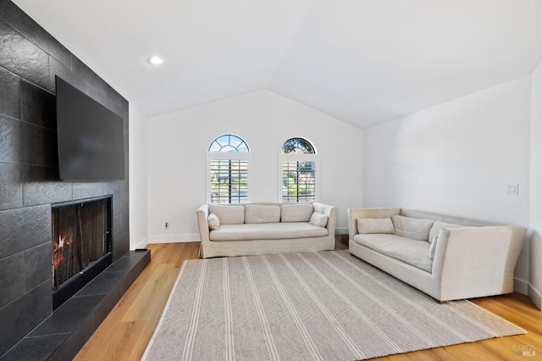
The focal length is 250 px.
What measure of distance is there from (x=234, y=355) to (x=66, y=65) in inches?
106

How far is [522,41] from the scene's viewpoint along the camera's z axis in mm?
2273

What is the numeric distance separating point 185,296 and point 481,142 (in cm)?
385

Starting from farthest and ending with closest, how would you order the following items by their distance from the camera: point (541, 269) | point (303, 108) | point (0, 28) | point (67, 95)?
point (303, 108) > point (541, 269) > point (67, 95) > point (0, 28)

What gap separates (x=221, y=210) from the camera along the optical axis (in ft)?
14.9

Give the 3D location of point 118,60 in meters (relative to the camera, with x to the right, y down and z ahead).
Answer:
(-1.55, -1.22, 2.59)

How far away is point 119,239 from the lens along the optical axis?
3314mm

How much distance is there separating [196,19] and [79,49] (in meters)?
1.08

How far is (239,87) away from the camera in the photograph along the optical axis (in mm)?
4562

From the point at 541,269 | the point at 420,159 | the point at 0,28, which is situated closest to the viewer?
the point at 0,28

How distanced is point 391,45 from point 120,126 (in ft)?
10.7

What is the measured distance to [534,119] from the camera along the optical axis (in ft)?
8.34

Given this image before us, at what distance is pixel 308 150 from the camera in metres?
5.46

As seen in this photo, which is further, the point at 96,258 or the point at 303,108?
the point at 303,108

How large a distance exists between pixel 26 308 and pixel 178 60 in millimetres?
2603

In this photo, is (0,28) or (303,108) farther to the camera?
(303,108)

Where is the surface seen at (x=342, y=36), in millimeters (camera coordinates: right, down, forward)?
(816, -1646, 2891)

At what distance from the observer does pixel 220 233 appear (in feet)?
12.6

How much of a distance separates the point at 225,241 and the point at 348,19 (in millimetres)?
3254

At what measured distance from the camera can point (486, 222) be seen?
9.61 ft

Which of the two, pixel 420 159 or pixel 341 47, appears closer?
pixel 341 47

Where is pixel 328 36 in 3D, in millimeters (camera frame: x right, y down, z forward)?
(670, -1692, 2971)

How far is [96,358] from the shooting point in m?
1.70
